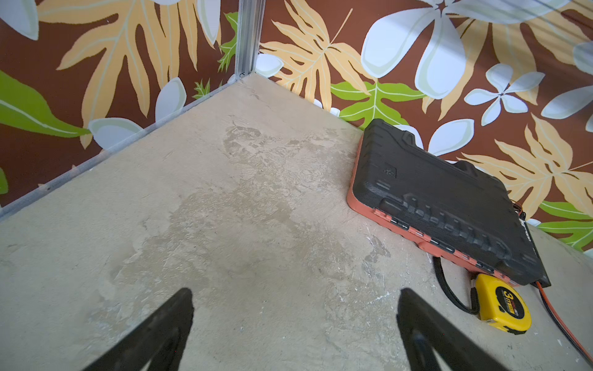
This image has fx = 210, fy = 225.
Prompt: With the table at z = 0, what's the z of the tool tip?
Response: 13.0 centimetres

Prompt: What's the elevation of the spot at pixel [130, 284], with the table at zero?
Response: 0.0 centimetres

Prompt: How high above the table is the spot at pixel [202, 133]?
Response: 0.0 centimetres

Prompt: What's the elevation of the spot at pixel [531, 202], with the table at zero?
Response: 2.0 centimetres

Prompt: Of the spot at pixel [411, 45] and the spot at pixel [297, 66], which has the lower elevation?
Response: the spot at pixel [297, 66]

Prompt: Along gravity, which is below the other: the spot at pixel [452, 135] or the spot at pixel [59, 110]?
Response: the spot at pixel [59, 110]

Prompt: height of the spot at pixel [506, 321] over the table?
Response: 2.4 centimetres

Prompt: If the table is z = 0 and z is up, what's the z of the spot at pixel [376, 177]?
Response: 5.8 centimetres

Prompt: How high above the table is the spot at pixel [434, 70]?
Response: 14.0 centimetres

